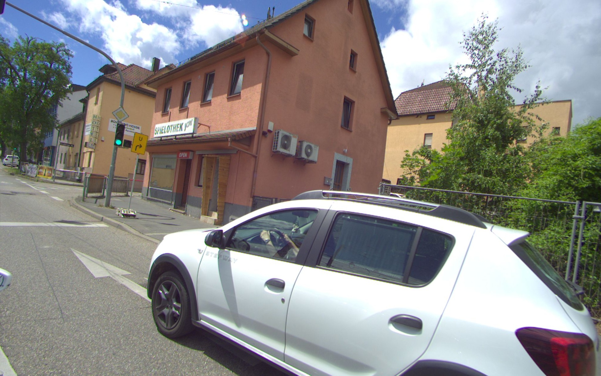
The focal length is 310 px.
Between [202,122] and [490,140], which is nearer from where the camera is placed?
[490,140]

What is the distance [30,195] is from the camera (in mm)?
13872

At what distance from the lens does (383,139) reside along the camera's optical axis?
54.7ft

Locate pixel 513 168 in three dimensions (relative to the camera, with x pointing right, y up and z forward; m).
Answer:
(5.17, 0.66, 7.55)

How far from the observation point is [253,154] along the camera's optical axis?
10479 mm

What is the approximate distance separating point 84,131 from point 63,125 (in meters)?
9.95

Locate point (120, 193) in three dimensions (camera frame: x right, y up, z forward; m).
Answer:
(-10.41, 0.18, 17.79)

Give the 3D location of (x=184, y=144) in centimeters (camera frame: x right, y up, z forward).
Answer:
(-481, 205, 1270)

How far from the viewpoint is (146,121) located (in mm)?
27830

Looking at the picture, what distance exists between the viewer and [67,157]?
108 ft

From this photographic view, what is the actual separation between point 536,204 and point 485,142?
8.12 ft

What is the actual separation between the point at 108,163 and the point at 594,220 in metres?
29.8

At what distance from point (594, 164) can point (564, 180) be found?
18.9 inches

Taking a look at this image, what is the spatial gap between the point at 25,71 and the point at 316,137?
107 ft

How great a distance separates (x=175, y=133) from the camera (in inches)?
517

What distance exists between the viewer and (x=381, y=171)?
16713 millimetres

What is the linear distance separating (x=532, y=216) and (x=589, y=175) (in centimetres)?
128

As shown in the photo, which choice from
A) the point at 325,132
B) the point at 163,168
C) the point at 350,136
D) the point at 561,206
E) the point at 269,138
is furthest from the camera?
the point at 163,168

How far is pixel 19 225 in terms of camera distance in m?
7.20

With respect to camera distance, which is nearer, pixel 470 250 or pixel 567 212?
pixel 470 250

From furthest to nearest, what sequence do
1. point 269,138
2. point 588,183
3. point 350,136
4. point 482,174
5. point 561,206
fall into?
point 350,136
point 269,138
point 482,174
point 561,206
point 588,183

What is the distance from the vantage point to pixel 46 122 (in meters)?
30.3
